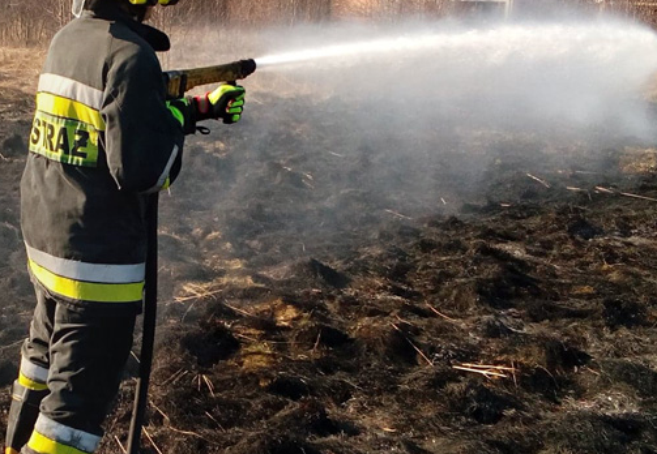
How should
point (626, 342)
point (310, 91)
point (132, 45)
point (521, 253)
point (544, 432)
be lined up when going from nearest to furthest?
point (132, 45)
point (544, 432)
point (626, 342)
point (521, 253)
point (310, 91)

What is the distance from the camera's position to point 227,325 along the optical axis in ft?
15.6

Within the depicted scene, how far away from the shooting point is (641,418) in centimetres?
398

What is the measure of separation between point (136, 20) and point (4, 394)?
2084 mm

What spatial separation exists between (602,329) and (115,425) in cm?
320

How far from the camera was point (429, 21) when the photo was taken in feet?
68.2

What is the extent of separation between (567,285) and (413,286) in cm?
120

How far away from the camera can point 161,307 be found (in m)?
4.93

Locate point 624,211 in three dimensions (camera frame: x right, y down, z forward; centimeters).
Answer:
(303, -16, 810)

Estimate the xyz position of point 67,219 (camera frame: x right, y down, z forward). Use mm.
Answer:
(-872, -24, 2504)

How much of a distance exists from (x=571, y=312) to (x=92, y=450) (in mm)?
3754

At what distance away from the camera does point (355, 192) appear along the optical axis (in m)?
8.07

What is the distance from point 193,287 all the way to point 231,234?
1240 millimetres

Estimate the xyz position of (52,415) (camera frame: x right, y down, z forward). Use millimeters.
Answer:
(-919, 629, 2514)

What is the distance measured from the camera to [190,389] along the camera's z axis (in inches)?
153

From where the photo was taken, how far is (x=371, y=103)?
13040 mm

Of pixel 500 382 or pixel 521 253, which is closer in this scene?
pixel 500 382

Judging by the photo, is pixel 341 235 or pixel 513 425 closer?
pixel 513 425

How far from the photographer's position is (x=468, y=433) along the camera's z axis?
377cm

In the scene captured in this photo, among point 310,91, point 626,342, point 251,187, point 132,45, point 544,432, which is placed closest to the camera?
point 132,45

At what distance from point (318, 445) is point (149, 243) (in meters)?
1.32

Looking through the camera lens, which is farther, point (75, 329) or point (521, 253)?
point (521, 253)

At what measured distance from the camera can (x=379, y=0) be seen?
2232 centimetres
